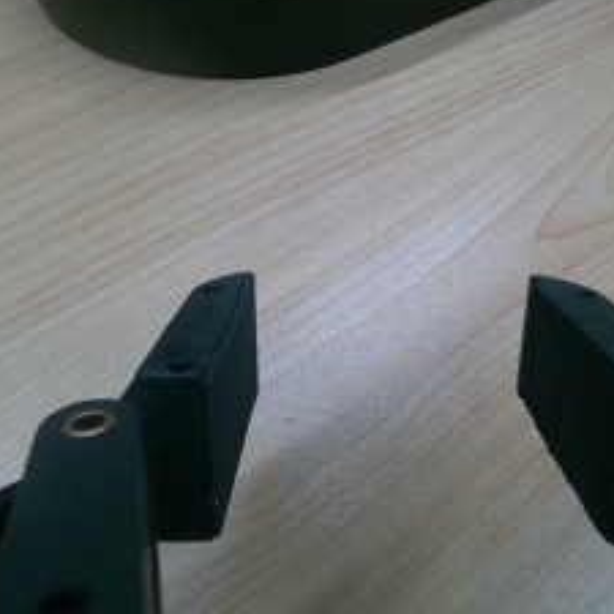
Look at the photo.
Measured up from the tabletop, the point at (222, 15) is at 0.8 inches.
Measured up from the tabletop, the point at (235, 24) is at 0.7 inches.
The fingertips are 0.9 inches off the tabletop.
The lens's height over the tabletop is 4.7 inches.
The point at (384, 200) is 0.0 inches above the tabletop.
